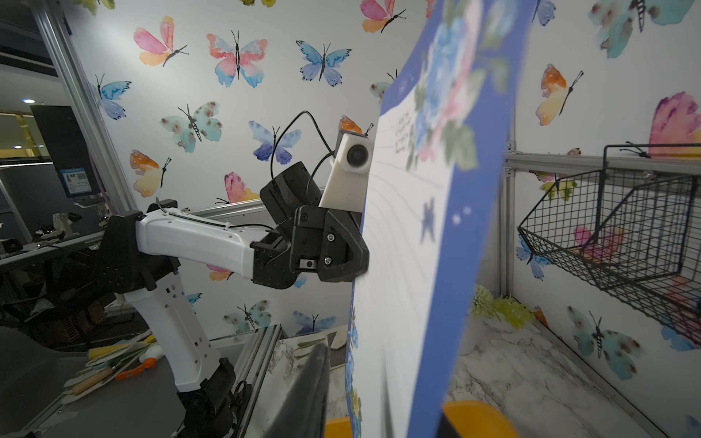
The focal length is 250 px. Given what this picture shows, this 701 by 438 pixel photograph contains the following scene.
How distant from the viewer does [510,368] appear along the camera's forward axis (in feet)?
1.736

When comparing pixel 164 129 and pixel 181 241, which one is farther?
pixel 164 129

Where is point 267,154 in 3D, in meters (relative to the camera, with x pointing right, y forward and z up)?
(-0.237, 0.685, 0.163)

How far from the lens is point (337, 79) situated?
2.137 ft

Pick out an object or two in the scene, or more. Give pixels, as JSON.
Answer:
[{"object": "sheet", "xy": [410, 266]}]

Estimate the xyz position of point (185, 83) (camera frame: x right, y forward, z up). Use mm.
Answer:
(-424, 623, 317)

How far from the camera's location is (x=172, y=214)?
1.155 ft

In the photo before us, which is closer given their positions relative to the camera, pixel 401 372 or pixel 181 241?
pixel 401 372

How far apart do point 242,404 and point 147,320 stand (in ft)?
0.961

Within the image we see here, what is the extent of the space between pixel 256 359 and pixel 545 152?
2.866ft

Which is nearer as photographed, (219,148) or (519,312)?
(519,312)

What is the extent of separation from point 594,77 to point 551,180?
194 millimetres

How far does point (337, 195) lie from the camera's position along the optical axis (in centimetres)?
22.4

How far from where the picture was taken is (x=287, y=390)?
0.580 metres

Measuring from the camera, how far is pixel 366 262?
0.537 ft

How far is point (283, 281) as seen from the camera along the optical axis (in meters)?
0.312

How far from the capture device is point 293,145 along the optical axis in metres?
0.689

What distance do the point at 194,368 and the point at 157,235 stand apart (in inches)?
9.41
